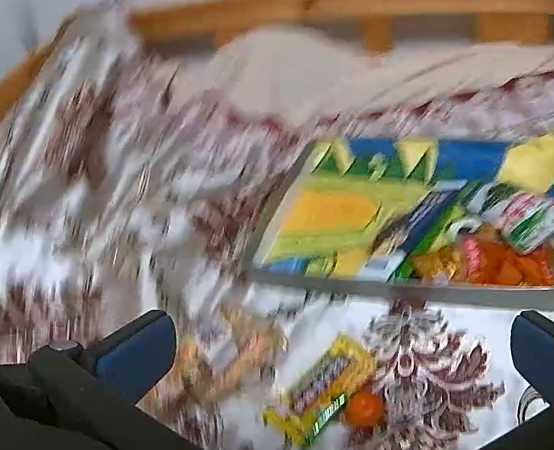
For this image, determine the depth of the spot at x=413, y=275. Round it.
I'd estimate 20 in.
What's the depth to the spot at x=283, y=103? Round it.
It's 31 in away.
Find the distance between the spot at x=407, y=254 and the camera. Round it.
Estimated at 21 in.
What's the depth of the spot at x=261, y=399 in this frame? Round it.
Somewhere near 19 in.
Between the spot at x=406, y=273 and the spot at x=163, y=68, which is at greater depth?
That would be the spot at x=163, y=68.
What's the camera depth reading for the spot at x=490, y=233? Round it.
20 in.
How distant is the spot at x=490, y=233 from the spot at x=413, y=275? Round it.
It's about 4 in.
